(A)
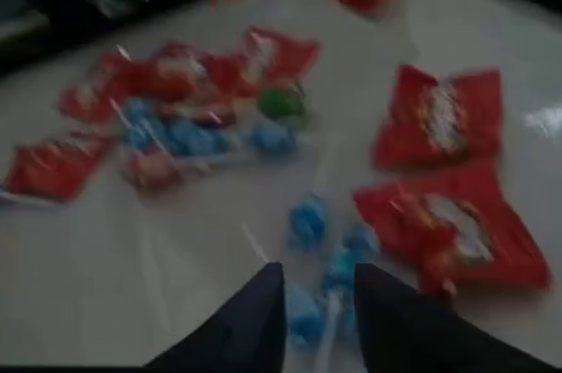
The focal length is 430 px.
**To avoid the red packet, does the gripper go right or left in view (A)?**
left

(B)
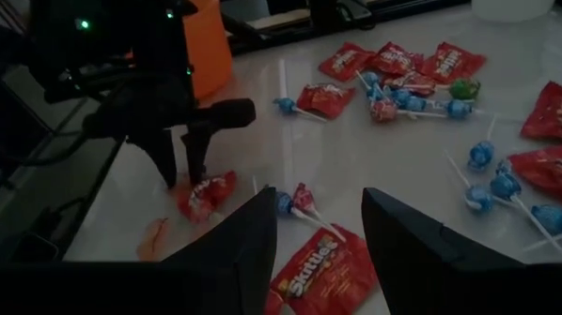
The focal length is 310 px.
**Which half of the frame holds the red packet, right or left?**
right

